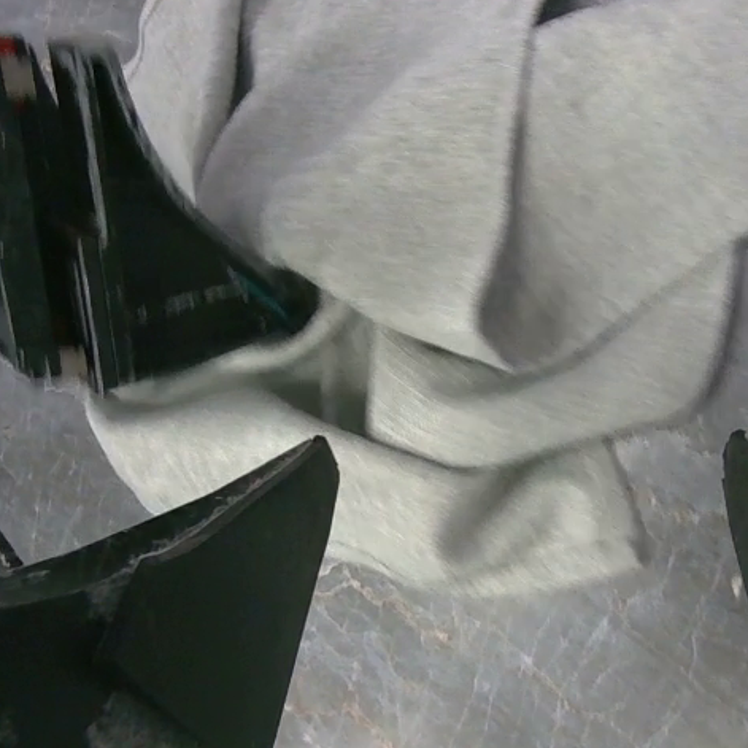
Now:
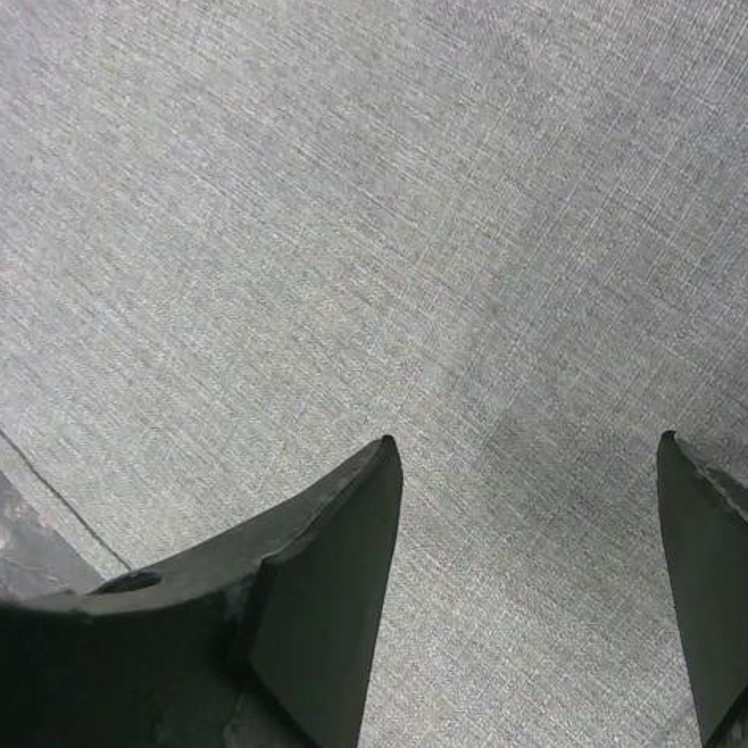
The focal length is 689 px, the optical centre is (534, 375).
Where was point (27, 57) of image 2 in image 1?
hidden
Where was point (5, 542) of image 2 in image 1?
hidden
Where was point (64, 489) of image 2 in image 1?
hidden
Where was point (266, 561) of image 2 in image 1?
on the gripper
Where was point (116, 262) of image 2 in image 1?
hidden
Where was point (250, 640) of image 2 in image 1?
on the gripper
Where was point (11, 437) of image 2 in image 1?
hidden
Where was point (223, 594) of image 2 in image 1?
on the gripper
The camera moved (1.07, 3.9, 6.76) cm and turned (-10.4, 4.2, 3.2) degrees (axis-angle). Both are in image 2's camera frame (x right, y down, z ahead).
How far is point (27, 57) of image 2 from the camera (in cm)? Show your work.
Match in image 1: hidden, so can't triangulate
Depth ~ 22.3 cm
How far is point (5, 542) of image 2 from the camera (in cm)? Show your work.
Match in image 1: hidden, so can't triangulate
Depth ~ 24.7 cm
